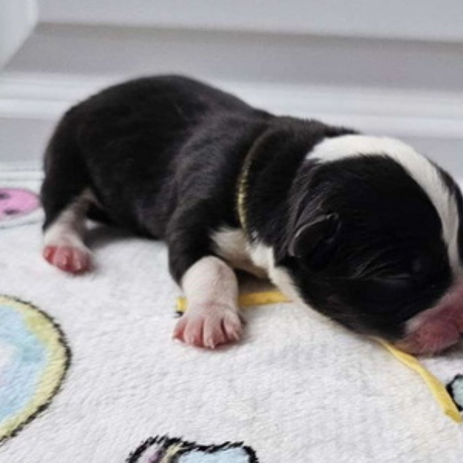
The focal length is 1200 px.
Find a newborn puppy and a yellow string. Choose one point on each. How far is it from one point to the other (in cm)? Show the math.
Newborn puppy: at (266, 212), depth ≈ 43.9 cm
Yellow string: at (397, 352), depth ≈ 41.2 cm
Offset in the image plane ≈ 6.7 cm
Depth offset = 43.9 − 41.2 = 2.7 cm
Total distance = √(offset in the image plane² + depth offset²) = √(6.7² + 2.7²) = 7.2 cm
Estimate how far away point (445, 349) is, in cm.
41.6
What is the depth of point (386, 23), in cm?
58.3
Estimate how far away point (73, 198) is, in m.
0.513
